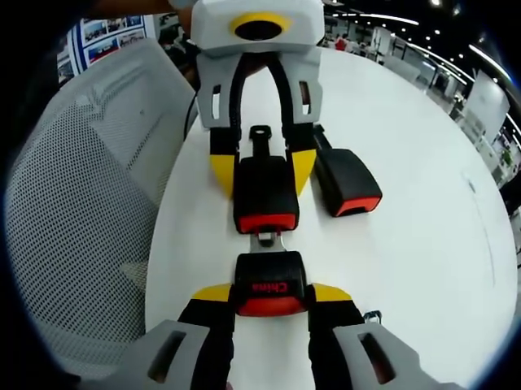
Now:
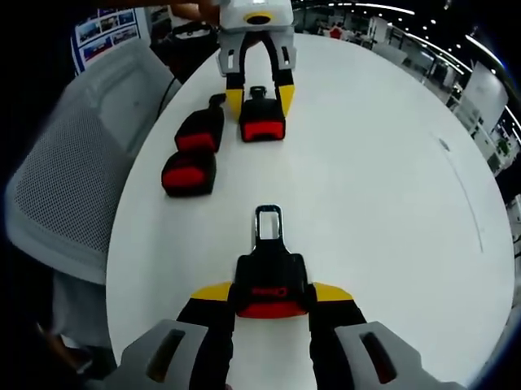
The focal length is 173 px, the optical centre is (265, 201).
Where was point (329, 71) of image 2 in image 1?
[367, 100]
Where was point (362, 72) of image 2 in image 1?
[393, 99]
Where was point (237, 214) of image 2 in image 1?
hidden
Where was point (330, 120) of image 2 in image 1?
[392, 177]
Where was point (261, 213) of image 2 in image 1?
hidden
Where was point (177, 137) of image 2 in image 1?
[235, 213]
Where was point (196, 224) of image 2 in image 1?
[277, 330]
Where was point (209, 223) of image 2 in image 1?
[294, 328]
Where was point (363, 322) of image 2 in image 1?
on the gripper
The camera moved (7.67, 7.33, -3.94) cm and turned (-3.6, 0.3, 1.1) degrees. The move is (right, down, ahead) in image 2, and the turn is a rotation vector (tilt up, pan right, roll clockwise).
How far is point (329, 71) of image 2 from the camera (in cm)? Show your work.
In image 1: (367, 100)
Lens distortion: too large to triangulate
Depth ≈ 35.0 cm
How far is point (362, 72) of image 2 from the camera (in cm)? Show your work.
In image 1: (393, 99)
Lens distortion: too large to triangulate
Depth ≈ 38.8 cm
